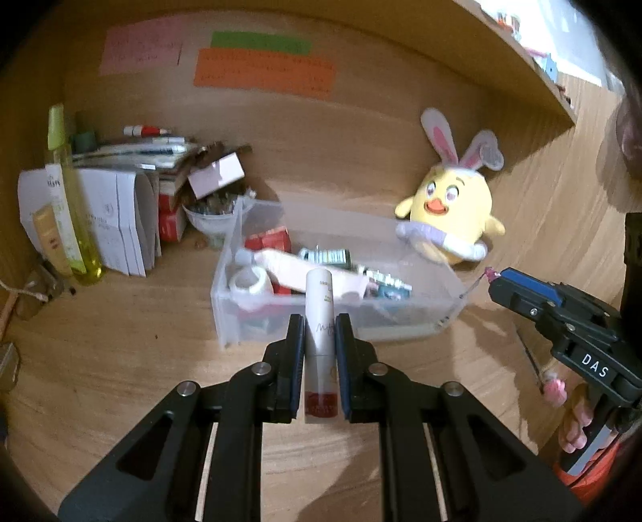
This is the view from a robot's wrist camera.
From the lens, the surface at (341,392) is about 0.08 m away.
The camera's distance to the white tube @ (320,321) comes out to 0.12 m.
Looking at the surface at (495,404) and the surface at (466,208), the one further back is the surface at (466,208).
The camera's distance to the surface at (287,427) comes out to 0.17 m.
Of the surface at (228,61) and the surface at (313,115), the lower depth value goes to the surface at (228,61).
The range from the camera to the surface at (510,315) is 0.34 m.
